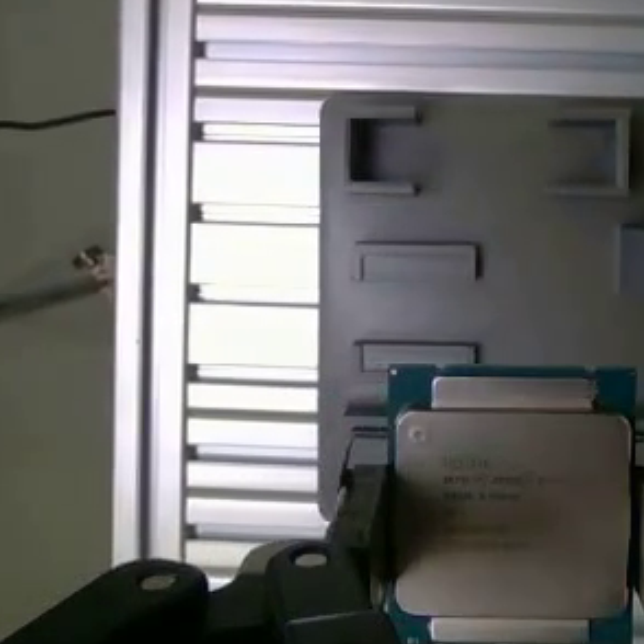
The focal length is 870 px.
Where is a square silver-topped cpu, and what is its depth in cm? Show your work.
Position in the image: (513, 502)
Edge pixels: (513, 412), (513, 618)
Apparent size = 618 - 412 = 206 px
Actual size ≈ 3.8 cm
Distance = focal length · actual size / apparent size = 870 · 3.8 / 206 = 16.0 cm
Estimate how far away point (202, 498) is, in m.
0.430
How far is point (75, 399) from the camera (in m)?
1.286
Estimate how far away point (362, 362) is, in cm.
41.1
